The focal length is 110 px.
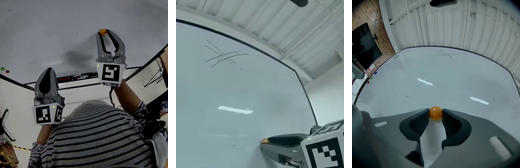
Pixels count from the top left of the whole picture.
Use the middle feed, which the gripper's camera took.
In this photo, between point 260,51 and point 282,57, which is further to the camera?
point 282,57

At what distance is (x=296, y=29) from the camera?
2.65 meters

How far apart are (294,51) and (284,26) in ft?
2.47

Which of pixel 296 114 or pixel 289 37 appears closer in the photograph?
pixel 296 114

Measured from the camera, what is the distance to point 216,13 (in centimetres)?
186.8

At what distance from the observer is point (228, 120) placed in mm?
256

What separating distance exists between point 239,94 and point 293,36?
9.140 feet

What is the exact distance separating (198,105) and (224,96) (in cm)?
8.3

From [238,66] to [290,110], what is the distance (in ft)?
0.92

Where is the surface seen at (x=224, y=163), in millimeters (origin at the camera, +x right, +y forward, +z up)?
(-57, 185, -157)

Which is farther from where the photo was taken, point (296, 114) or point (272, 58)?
point (272, 58)

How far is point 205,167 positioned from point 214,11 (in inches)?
89.85

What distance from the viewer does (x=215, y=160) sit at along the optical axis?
176 mm

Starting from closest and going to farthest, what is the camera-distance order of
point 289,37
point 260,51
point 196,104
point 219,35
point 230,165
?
point 230,165
point 196,104
point 219,35
point 260,51
point 289,37

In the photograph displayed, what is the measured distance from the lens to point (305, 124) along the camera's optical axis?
0.55 meters

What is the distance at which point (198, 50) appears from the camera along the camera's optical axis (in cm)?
33.2

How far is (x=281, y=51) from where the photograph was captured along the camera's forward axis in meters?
3.00

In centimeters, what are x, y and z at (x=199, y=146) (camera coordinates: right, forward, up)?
(-10.5, 16.8, -11.5)

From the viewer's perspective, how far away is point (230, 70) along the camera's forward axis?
0.37 m

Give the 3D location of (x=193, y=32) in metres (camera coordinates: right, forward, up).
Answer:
(-0.221, 0.378, 0.205)

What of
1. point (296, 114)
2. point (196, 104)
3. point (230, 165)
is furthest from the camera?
point (296, 114)

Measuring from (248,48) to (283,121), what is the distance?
0.36 meters

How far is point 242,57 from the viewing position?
484mm
